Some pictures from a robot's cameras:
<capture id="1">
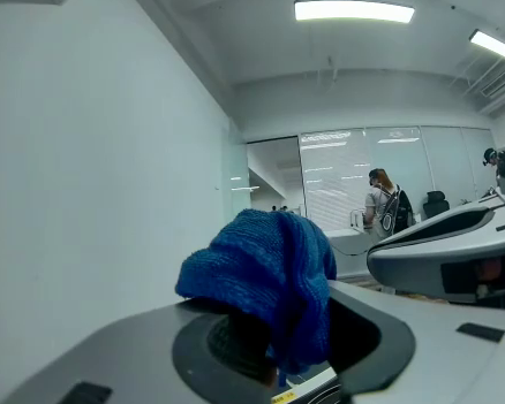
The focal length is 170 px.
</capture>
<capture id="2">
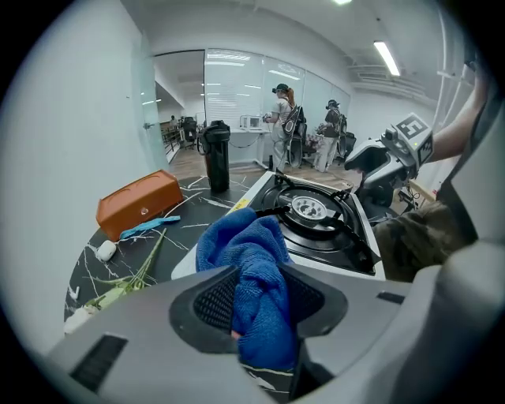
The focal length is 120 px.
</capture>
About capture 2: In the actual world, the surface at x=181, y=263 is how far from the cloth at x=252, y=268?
0.3 feet
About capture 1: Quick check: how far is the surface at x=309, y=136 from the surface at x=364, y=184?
3.8 feet
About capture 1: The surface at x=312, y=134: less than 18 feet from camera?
Yes
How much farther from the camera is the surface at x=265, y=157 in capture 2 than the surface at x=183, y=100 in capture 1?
3.5 feet
